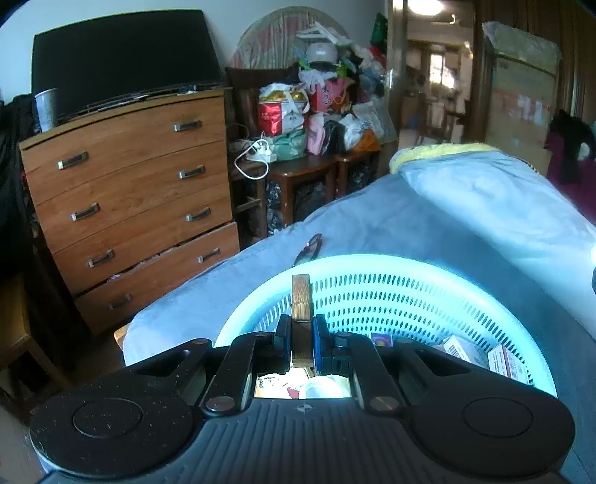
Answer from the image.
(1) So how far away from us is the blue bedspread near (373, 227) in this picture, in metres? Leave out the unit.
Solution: 0.681
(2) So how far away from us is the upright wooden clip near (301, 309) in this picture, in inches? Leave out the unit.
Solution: 5.2
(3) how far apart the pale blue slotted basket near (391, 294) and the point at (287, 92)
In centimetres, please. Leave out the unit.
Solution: 129.8
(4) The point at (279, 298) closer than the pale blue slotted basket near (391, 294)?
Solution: yep
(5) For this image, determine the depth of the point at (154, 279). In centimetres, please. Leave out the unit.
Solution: 104.8
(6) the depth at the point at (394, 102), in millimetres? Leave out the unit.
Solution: 2001
